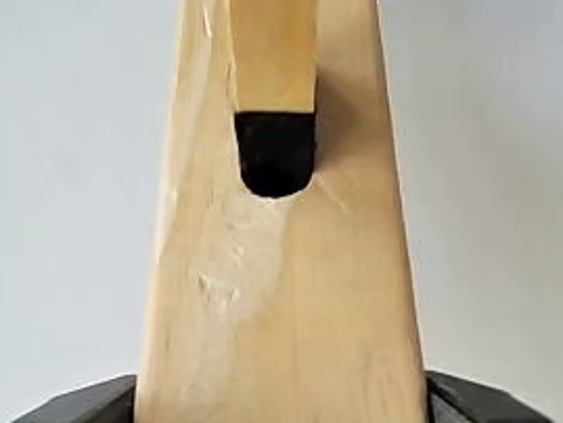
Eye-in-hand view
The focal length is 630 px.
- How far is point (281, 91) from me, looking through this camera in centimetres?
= 9.4
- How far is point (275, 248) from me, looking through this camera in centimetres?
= 9.4
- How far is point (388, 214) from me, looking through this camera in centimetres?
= 9.7
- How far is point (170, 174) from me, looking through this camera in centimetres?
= 10.2
